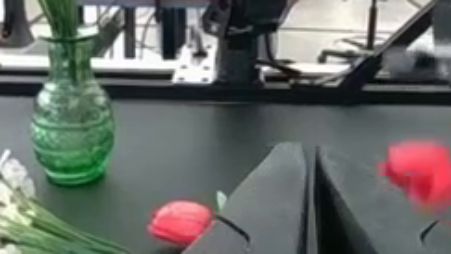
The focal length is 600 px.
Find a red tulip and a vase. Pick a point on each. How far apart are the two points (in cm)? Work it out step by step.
Red tulip: pixel (179, 223), depth ≈ 41.9 cm
Vase: pixel (73, 128), depth ≈ 51.0 cm
Offset in the image plane ≈ 11.7 cm
Depth offset = 51.0 - 41.9 = 9.1 cm
Total distance = √(offset in the image plane² + depth offset²) = √(11.7² + 9.1²) = 14.8 cm
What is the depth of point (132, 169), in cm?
56.2
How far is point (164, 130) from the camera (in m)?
0.653
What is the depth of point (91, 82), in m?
0.531
